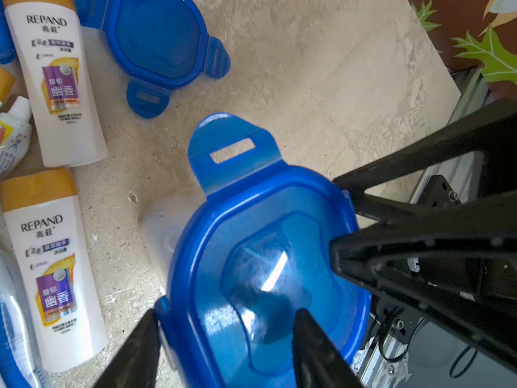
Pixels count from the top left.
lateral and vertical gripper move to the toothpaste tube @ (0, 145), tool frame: 14.6cm left, then 2.3cm up
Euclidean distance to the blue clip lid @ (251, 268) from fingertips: 2.0cm
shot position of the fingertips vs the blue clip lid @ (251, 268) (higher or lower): lower
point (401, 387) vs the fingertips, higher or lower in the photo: lower
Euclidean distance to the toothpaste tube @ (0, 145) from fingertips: 18.0cm
